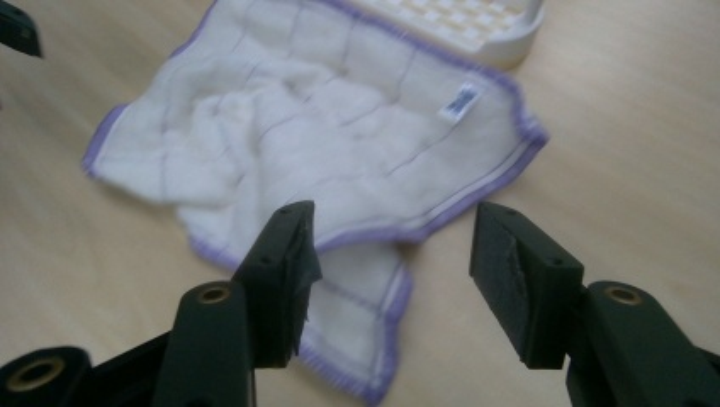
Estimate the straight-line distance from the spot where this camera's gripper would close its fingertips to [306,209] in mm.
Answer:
27

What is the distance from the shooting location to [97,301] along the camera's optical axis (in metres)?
0.195

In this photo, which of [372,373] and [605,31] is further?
[605,31]

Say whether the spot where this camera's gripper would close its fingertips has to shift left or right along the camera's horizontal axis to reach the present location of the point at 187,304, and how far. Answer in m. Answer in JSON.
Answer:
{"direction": "left", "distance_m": 0.039}

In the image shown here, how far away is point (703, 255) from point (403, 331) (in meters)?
0.154

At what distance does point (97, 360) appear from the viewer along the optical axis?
0.181m

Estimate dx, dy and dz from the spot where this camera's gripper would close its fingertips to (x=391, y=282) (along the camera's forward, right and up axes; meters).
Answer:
(0.074, 0.007, -0.033)

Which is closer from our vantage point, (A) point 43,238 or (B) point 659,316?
(B) point 659,316

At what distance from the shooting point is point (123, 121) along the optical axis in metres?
0.229

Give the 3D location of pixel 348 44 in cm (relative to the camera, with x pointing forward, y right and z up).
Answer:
(24.4, -0.7, 10.5)

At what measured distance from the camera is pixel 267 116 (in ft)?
0.773

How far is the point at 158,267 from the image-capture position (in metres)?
0.201

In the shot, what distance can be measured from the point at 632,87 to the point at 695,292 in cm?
13.0

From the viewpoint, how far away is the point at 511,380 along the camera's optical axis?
6.43 inches

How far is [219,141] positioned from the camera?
23.2cm

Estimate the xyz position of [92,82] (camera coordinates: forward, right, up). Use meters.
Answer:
(0.269, -0.196, 0.089)

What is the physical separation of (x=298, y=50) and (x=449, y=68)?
0.110 meters

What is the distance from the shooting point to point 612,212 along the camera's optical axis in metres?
0.195

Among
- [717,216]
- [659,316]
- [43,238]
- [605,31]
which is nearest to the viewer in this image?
[659,316]

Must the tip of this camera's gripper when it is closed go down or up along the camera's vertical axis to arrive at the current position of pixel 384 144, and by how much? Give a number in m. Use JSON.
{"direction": "up", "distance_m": 0.042}

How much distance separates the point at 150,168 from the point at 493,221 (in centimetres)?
19.6

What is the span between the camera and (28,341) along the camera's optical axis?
188mm

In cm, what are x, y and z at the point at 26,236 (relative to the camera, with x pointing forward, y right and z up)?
(21.5, -19.6, -2.0)

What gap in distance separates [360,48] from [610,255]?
0.188 m

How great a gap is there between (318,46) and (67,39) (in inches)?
8.23

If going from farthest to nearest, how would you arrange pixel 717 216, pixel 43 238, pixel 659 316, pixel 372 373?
1. pixel 43 238
2. pixel 717 216
3. pixel 372 373
4. pixel 659 316

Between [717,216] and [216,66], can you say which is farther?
[216,66]
